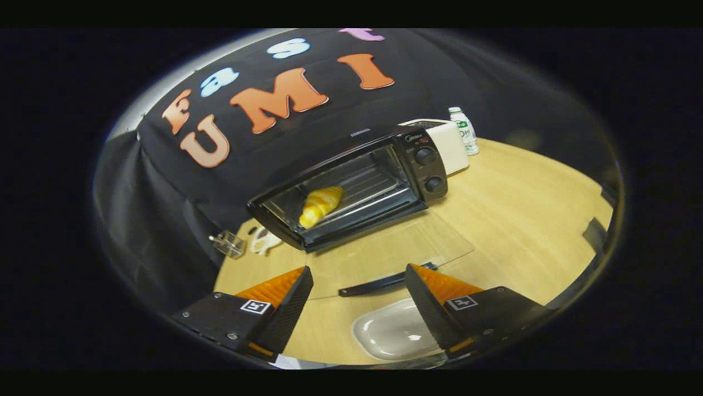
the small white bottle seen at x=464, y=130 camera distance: 41 cm
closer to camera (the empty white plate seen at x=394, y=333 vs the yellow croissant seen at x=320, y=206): the empty white plate
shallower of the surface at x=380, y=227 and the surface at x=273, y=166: the surface at x=380, y=227
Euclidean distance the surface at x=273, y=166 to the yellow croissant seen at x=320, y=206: 57 cm
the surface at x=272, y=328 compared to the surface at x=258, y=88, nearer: the surface at x=272, y=328
